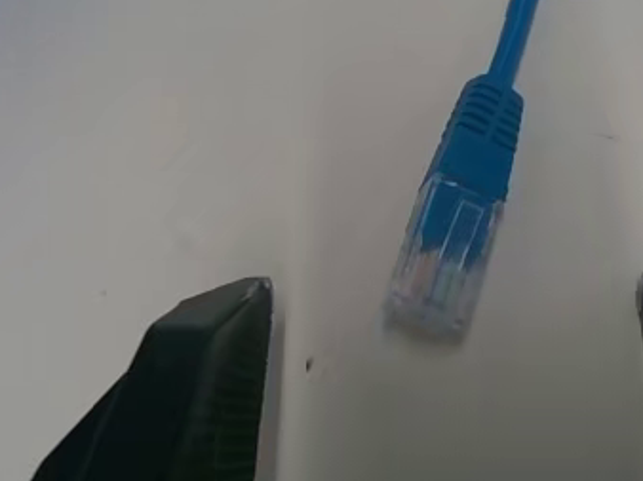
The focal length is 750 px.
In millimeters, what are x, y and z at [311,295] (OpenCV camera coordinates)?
(-1, 8, 114)

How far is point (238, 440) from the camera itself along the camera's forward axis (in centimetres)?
9.2

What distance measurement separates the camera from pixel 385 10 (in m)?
0.134

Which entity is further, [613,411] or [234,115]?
[234,115]

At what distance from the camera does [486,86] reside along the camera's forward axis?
112 mm

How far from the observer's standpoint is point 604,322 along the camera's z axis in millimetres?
102

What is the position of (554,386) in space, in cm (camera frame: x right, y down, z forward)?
(3.2, 2.0, 9.9)

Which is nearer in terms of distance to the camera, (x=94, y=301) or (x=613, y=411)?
(x=613, y=411)

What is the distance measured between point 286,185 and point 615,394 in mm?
60

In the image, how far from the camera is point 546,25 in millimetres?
124

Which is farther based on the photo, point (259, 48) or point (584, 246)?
point (259, 48)

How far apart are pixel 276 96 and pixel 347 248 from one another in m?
0.034

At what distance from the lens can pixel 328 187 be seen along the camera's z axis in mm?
122

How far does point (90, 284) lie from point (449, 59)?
0.230ft

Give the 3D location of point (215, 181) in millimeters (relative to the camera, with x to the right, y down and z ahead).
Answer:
(-17, -10, 128)

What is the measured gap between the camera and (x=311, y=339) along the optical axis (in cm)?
11.1

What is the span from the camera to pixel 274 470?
0.339 feet

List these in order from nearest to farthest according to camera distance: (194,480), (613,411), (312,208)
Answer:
(194,480) → (613,411) → (312,208)

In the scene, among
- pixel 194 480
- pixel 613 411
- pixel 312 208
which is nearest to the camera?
pixel 194 480

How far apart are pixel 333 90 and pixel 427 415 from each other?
5.8 centimetres

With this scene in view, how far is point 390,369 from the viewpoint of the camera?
106mm

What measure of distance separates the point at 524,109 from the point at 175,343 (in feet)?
0.225

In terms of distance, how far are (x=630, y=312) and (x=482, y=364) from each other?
0.022 meters
